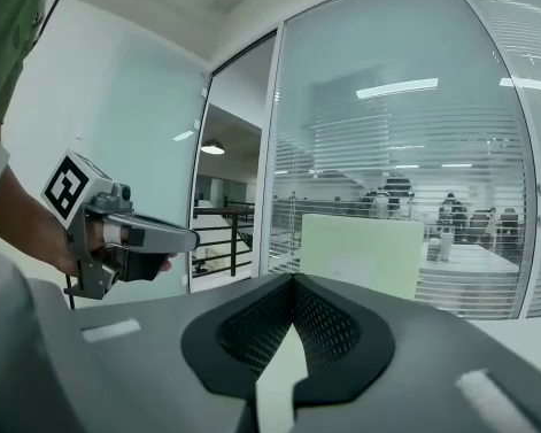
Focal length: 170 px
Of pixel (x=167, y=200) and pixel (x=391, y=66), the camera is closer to pixel (x=391, y=66).
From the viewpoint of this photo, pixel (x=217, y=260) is 2.247 m away.
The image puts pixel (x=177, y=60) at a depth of 1.090 m.
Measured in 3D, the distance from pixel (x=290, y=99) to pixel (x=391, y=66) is 0.487 m.
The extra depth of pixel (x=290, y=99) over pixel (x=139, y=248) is 0.563 m.
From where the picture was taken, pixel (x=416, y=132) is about 0.400 m away.
